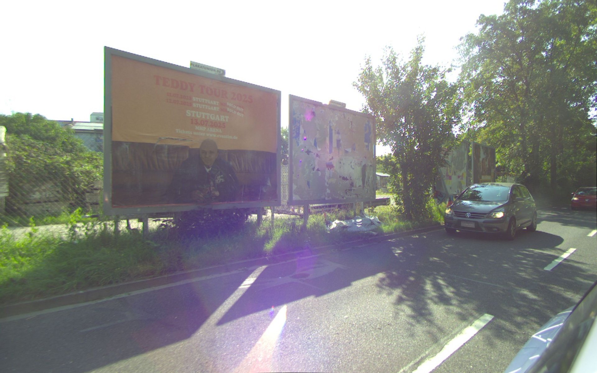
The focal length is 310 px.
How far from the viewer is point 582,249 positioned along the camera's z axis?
23.1 ft

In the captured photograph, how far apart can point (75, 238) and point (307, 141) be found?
5468mm

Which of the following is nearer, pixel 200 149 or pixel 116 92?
pixel 116 92

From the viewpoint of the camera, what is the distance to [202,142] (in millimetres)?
6350

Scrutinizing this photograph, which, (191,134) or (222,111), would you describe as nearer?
(191,134)

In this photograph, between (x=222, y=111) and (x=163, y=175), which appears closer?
(x=163, y=175)

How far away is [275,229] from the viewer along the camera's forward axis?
7157 millimetres

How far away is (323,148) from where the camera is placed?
8658 millimetres

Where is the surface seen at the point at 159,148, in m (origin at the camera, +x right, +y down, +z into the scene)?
(-2.53, -0.62, 5.78)

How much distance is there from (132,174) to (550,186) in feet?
100

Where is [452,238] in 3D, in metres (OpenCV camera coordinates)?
(4.26, 1.45, 8.33)

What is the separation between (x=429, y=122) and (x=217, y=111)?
768cm

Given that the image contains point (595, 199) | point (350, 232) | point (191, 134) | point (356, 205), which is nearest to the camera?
point (191, 134)

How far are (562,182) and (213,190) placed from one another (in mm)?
36658

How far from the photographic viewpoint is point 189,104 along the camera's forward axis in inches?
244

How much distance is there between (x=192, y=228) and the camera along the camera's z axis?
6230 mm

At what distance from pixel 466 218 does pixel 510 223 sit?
1.05m

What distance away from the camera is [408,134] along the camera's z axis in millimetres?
10489

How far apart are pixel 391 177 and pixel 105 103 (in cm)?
871

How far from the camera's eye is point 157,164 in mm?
5760

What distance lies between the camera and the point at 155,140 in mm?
5753

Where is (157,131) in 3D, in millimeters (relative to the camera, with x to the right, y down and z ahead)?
(-2569, -928, 5781)

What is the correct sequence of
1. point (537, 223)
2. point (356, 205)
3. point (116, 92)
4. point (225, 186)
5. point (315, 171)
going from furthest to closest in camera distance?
point (537, 223) → point (356, 205) → point (315, 171) → point (225, 186) → point (116, 92)
